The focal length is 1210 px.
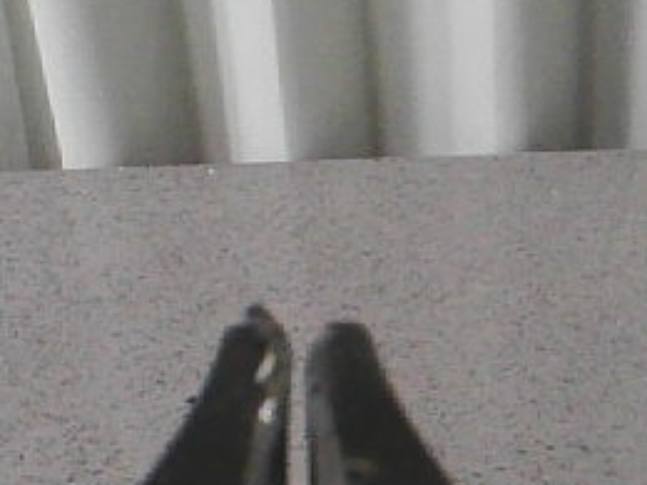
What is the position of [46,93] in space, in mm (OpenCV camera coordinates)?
(-177, -94, 765)

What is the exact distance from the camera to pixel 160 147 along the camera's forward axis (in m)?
0.783

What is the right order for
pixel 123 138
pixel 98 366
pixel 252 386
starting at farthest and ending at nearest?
pixel 123 138 > pixel 98 366 > pixel 252 386

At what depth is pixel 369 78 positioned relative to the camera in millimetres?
749

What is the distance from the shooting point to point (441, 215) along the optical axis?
69.3 cm

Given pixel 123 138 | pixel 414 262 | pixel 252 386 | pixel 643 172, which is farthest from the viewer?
pixel 123 138

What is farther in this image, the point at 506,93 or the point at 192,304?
the point at 506,93

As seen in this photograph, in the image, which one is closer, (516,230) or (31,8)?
(516,230)

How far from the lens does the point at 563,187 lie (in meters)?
0.705

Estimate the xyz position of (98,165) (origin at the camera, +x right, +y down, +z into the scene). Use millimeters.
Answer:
(-145, -49, 779)

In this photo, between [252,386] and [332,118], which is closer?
[252,386]

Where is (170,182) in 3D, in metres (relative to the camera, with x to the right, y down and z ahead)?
(-0.094, -0.036, 0.746)

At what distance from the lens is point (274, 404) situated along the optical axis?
9.9cm

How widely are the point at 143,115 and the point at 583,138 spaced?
0.908 feet

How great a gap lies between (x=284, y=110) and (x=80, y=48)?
0.130m

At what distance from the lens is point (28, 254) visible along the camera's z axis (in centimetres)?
69.3

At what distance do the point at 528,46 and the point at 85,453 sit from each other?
0.341 m

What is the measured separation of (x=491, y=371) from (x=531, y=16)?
0.225 metres

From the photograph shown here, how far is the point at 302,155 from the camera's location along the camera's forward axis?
0.762 m

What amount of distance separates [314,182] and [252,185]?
38 millimetres

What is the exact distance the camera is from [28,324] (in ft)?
2.106

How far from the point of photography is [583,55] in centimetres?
72.8

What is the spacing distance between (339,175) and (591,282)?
0.173 meters
